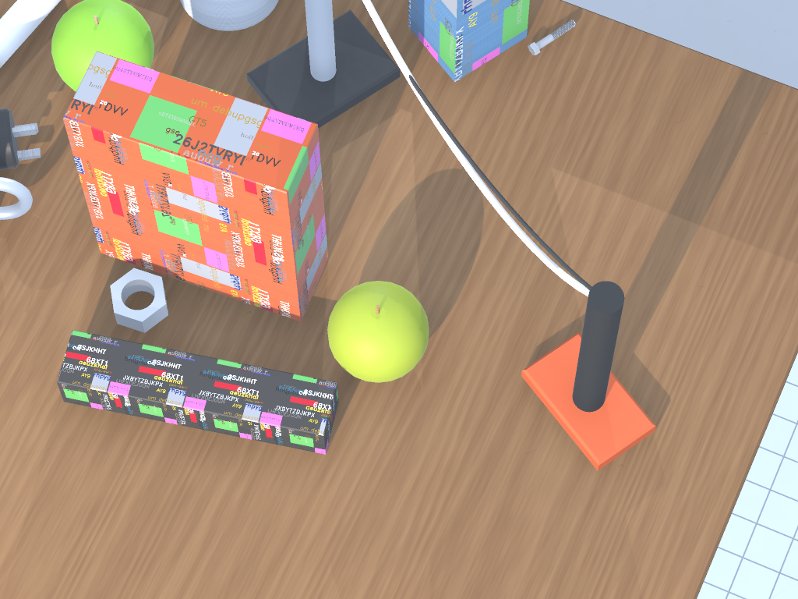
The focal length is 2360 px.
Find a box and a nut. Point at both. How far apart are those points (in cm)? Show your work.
Box: pixel (199, 391), depth: about 168.2 cm
Nut: pixel (132, 286), depth: about 174.7 cm
Gap across the image: about 9.4 cm
Depth gap = 174.7 - 168.2 = 6.5 cm
Distance = sqrt(gap across the image^2 + depth gap^2) = sqrt(9.4^2 + 6.5^2) = 11.4 cm
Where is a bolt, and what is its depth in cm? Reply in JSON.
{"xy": [550, 37], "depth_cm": 183.8}
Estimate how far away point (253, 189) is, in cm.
157.0
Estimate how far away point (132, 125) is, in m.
1.58
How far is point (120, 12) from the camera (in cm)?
178.0
